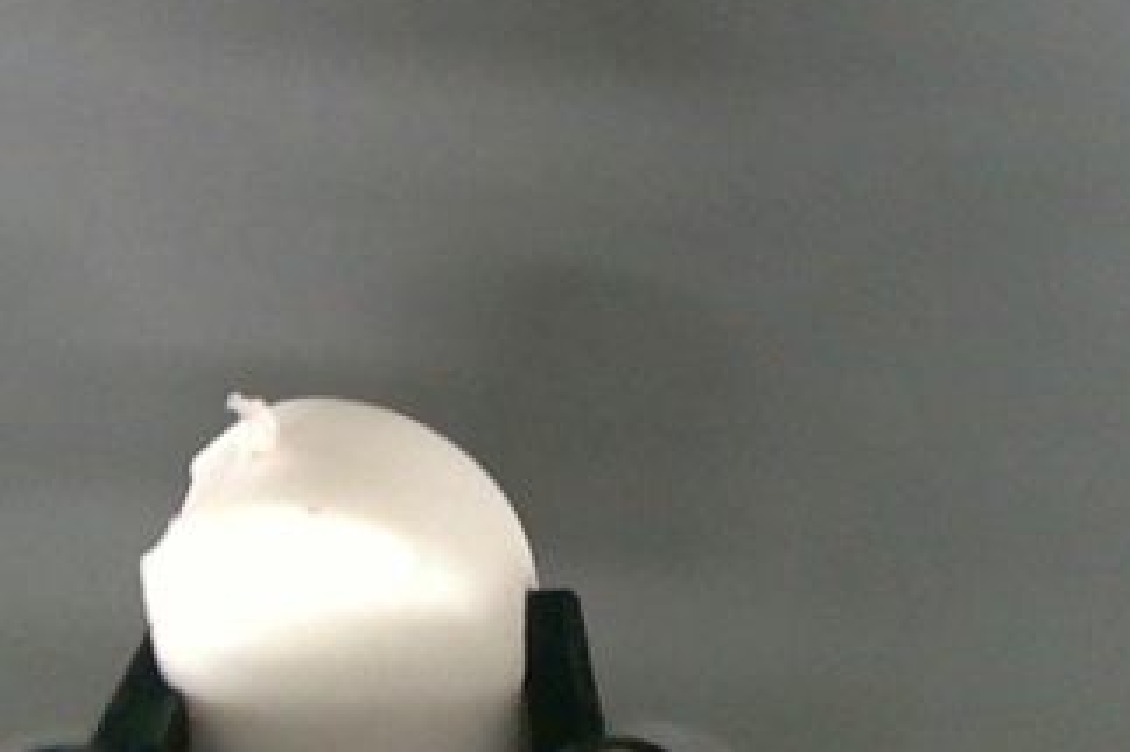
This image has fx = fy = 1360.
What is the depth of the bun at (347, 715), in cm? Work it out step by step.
Real span ~ 3.3 cm
Edge pixels: (187, 715), (523, 715)
Span in the image = 523 - 187 = 336 px
Depth = focal length * real span / span in the image = 1360 * 3.3 / 336 = 13.4 cm
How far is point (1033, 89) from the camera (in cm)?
24.3
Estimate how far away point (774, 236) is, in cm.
25.3
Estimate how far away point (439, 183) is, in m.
0.25
